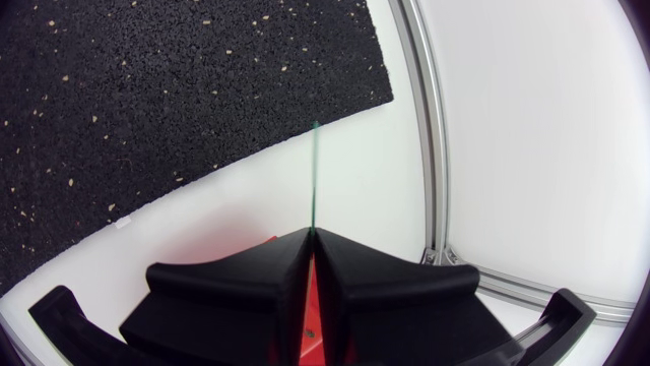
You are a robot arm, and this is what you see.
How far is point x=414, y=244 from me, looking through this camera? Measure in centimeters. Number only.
39.6

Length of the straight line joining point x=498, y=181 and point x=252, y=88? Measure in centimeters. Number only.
38.8

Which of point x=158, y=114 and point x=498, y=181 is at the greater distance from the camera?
point x=498, y=181

